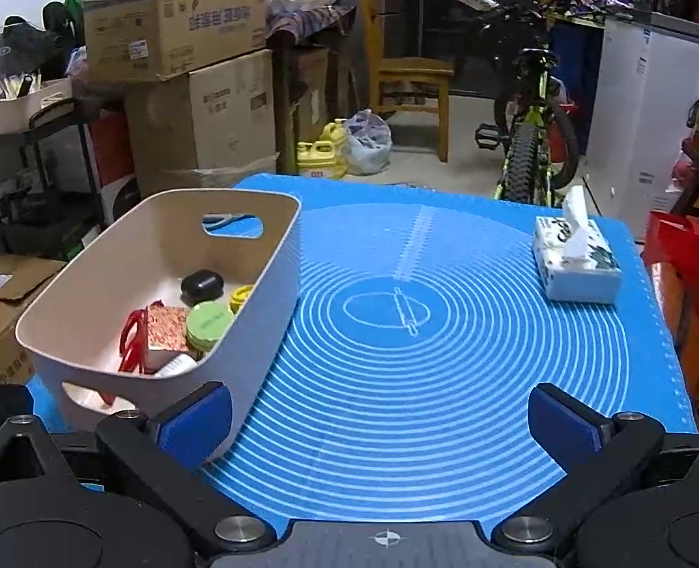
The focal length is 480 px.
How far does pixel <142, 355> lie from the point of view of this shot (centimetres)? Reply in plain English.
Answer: The distance between the lens and pixel <142, 355> is 44.3 cm.
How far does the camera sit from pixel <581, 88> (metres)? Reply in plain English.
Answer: Relative to the camera, pixel <581, 88> sits at a depth of 2.003 m.
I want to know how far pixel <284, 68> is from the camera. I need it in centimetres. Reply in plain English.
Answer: In camera coordinates, pixel <284, 68> has a depth of 142.6 cm.
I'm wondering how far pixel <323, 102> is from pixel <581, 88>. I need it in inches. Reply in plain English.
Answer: In the real scene, pixel <581, 88> and pixel <323, 102> are separated by 48.2 in, point to point.
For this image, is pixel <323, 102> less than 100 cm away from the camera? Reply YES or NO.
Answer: NO.
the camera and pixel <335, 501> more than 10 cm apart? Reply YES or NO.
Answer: YES.
